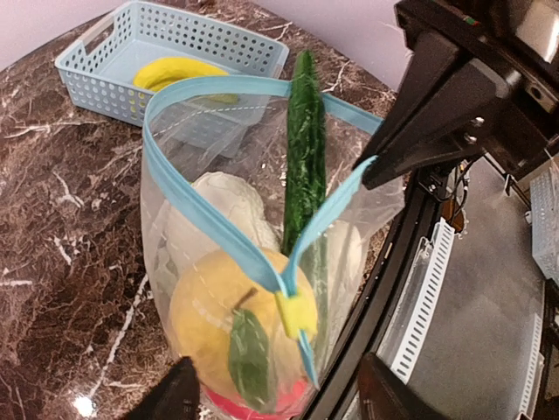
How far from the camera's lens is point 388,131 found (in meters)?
0.124

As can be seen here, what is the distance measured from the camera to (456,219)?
0.493 metres

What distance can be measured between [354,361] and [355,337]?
1.23 inches

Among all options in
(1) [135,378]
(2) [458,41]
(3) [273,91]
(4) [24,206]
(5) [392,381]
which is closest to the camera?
(5) [392,381]

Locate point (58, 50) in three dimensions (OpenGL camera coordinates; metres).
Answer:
(-0.396, 0.297, -0.400)

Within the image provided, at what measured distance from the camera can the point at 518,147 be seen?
117mm

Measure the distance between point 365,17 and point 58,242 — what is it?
742 millimetres

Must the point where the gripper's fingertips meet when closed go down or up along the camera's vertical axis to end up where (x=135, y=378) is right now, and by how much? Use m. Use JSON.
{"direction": "down", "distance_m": 0.116}

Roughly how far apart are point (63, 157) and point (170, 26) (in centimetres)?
28.7

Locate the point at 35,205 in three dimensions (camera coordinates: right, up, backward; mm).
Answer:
(-292, 8, -290)

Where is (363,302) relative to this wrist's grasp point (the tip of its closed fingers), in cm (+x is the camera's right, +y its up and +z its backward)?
(11.7, -6.4, -27.3)

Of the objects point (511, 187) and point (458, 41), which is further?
point (511, 187)

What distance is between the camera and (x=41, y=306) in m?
0.247

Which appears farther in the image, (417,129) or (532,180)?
(532,180)

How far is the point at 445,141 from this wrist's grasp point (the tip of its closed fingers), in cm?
13.7

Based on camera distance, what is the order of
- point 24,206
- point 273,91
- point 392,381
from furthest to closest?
1. point 24,206
2. point 273,91
3. point 392,381

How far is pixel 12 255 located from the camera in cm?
25.6

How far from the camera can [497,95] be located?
89 millimetres

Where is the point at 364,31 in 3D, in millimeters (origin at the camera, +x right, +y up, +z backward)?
(223, 433, -609)

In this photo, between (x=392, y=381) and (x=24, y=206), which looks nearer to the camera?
(x=392, y=381)

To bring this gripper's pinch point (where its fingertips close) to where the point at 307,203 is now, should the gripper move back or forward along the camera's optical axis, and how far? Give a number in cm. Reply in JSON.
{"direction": "forward", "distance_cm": 8.6}

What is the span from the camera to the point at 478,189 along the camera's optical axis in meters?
0.568

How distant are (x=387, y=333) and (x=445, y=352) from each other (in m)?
0.120

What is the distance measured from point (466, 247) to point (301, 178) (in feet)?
1.504

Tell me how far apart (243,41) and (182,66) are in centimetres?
12.8

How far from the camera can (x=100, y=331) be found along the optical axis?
261mm

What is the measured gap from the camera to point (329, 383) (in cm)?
30.5
